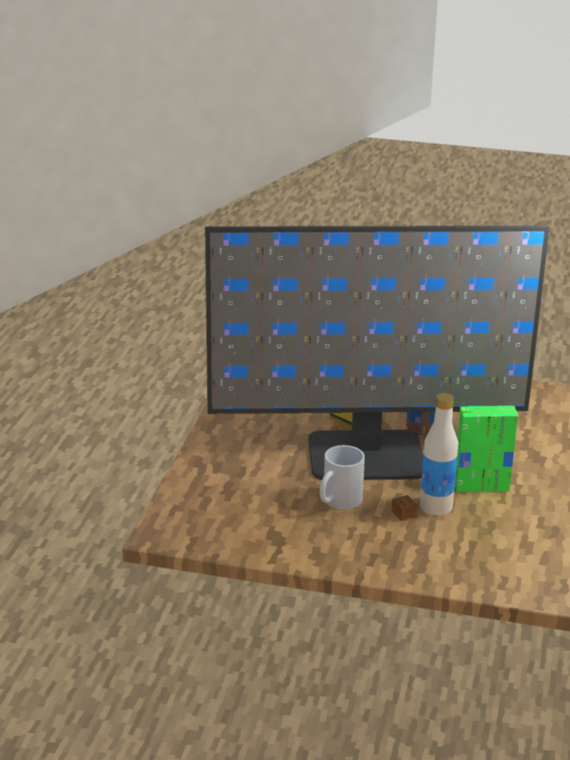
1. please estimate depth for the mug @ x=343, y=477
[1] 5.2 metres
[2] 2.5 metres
[2] 2.5 metres
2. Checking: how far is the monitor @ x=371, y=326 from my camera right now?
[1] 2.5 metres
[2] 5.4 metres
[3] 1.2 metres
[1] 2.5 metres
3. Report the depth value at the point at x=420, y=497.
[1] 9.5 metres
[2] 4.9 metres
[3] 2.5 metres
[3] 2.5 metres
